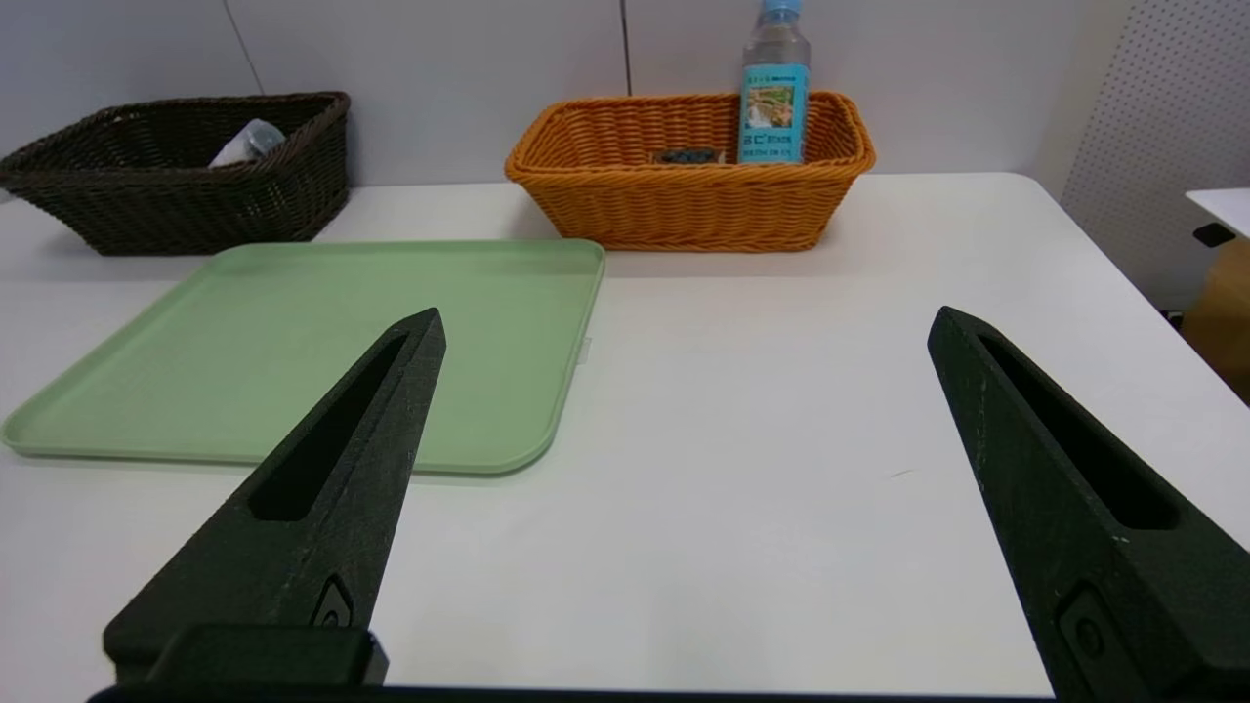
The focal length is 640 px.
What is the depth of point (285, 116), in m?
0.683
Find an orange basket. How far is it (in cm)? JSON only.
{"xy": [622, 201], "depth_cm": 50.9}
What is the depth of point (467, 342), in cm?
46.8
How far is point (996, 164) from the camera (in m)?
0.632
